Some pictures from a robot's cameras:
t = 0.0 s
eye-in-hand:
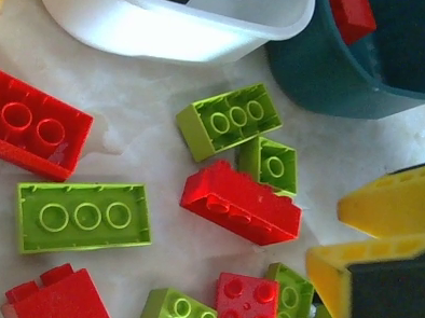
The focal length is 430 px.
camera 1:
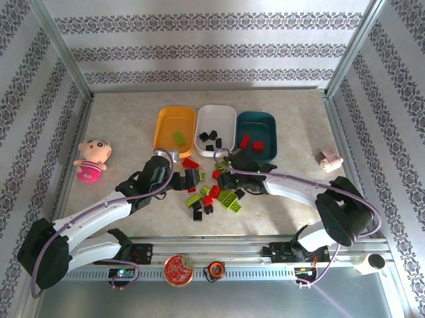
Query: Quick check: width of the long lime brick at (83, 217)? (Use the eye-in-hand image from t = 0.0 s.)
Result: About 3.1 centimeters.
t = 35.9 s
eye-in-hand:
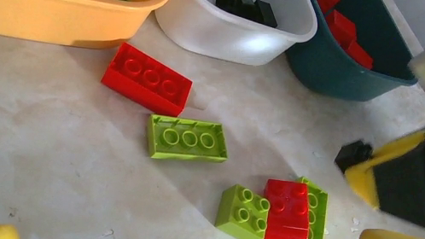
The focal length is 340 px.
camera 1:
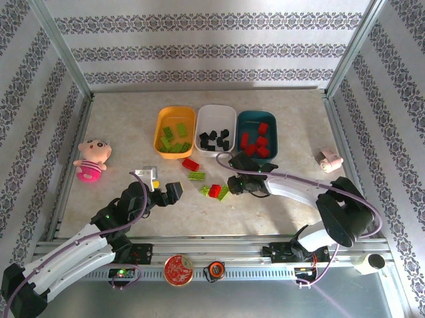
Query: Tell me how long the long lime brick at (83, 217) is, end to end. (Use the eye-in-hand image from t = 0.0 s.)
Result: About 6.2 centimeters.
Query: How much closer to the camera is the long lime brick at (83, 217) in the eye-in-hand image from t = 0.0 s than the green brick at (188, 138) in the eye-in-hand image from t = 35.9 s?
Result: 6.0 centimeters.
